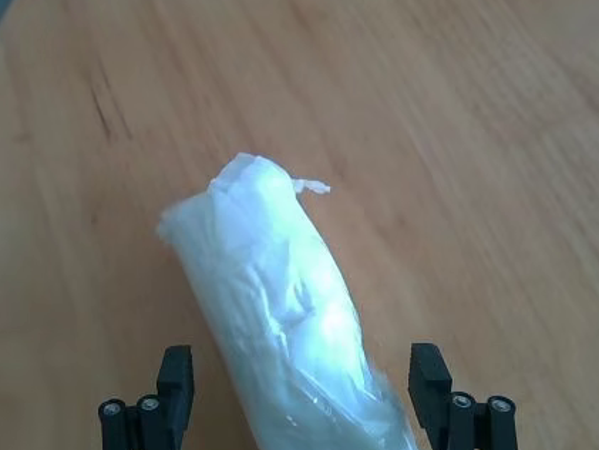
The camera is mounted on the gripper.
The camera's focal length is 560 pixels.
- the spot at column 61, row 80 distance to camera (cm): 25.1
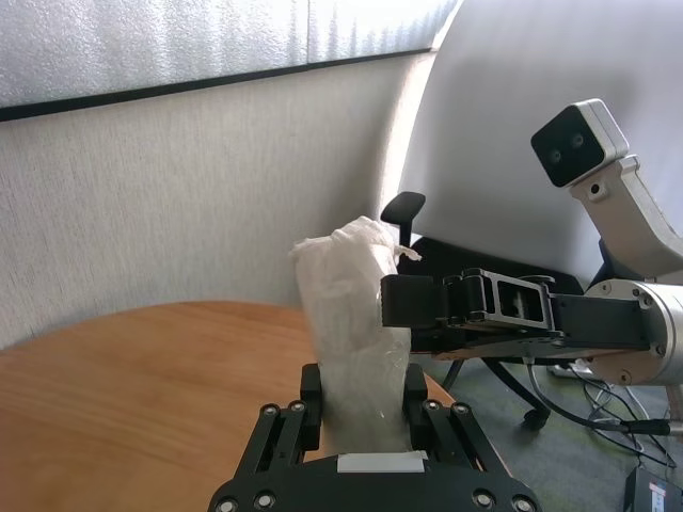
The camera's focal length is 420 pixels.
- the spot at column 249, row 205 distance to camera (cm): 76.6
